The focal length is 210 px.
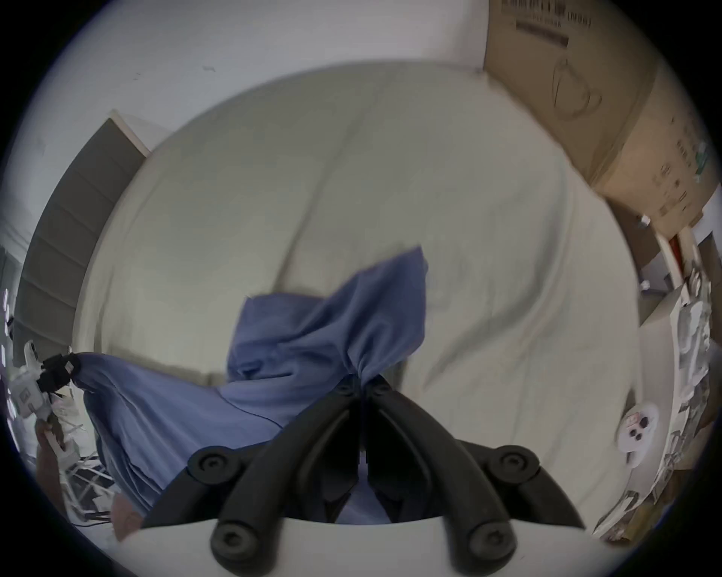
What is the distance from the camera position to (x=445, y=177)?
0.611ft

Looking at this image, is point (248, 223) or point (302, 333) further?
point (248, 223)

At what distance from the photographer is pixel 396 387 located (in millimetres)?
134

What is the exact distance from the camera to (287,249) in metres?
0.179

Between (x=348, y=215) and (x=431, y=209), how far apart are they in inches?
2.92

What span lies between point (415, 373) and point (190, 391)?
7.98 inches

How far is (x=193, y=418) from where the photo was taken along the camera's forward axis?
0.137 meters

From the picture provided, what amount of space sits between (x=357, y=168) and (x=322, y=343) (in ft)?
0.578

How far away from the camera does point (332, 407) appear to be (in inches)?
3.02

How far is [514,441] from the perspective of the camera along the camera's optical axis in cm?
10.6

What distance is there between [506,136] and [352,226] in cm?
27.6

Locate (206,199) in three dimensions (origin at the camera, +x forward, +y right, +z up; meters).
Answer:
(0.232, -0.217, 0.126)

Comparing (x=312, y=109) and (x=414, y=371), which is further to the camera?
(x=312, y=109)

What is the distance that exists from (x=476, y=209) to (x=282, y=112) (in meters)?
0.380

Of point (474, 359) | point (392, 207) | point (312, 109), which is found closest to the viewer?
point (474, 359)

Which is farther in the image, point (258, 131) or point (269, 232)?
point (258, 131)

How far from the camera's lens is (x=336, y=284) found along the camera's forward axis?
163 millimetres

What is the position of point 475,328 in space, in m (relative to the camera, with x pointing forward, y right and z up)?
(0.139, 0.083, -0.029)

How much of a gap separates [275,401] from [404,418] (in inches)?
4.32

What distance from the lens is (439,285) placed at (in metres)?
0.153

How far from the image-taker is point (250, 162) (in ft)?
0.791

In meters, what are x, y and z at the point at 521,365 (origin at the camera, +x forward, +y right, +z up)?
(0.125, 0.121, -0.058)

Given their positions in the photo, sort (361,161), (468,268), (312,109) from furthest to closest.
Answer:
(312,109)
(361,161)
(468,268)
